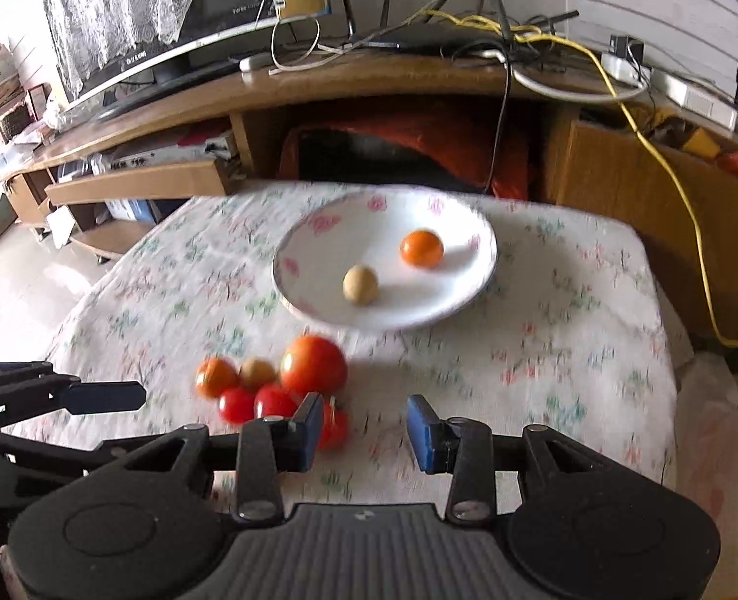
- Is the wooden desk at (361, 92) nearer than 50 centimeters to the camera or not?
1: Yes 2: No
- 1
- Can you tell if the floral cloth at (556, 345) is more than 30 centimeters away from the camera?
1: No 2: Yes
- 1
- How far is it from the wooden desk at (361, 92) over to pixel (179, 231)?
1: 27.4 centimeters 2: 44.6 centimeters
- 1
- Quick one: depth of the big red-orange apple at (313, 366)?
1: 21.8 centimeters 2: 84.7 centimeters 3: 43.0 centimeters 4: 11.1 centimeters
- 1
